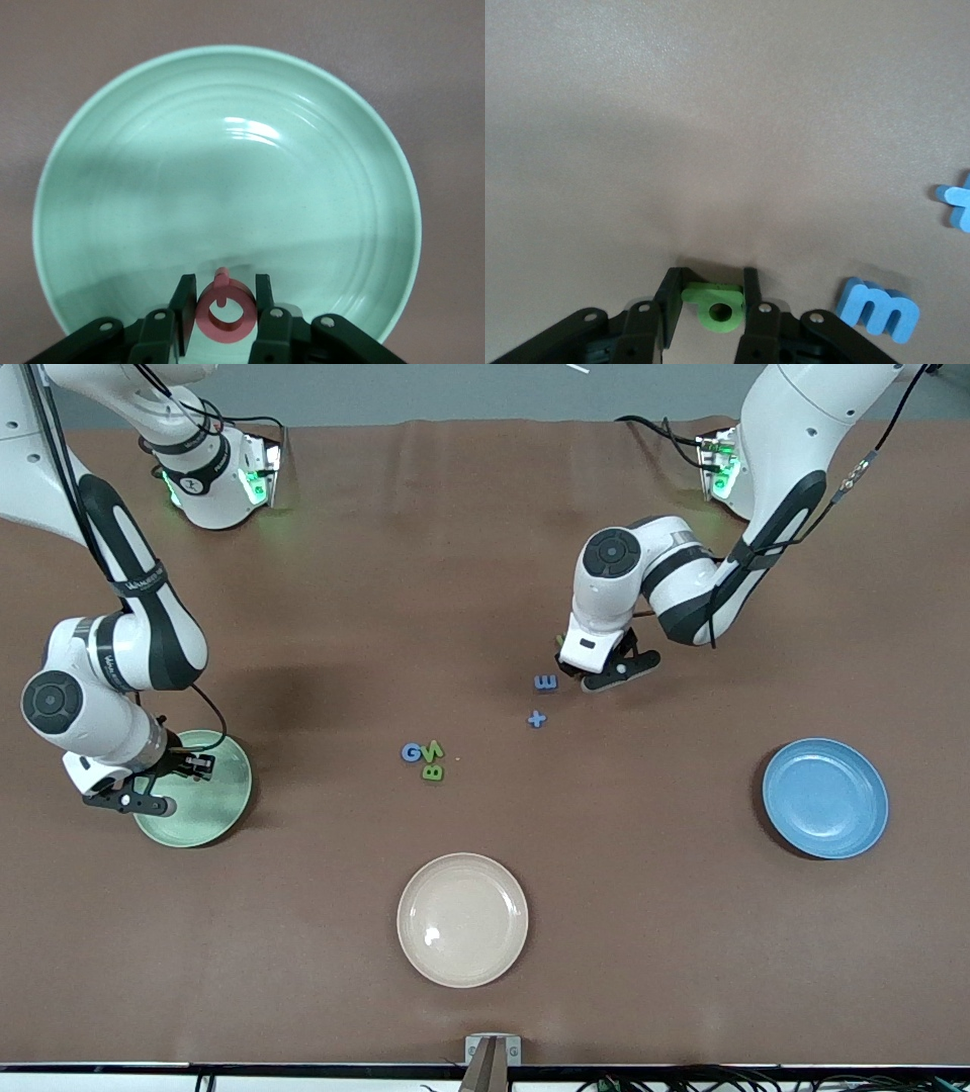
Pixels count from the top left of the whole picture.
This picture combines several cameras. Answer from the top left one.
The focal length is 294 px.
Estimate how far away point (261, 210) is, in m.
0.169
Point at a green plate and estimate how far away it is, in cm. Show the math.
Position in the image: (91, 152)
Opposite edges: (38, 186), (418, 197)
Apparent span = sqrt((418 - 38)^2 + (197 - 186)^2) = 380 px
Actual span ≈ 19.1 cm
Depth = focal length * actual span / apparent span = 294 * 19.1 / 380 = 14.8 cm
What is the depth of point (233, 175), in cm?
16.6
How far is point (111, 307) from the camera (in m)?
0.172
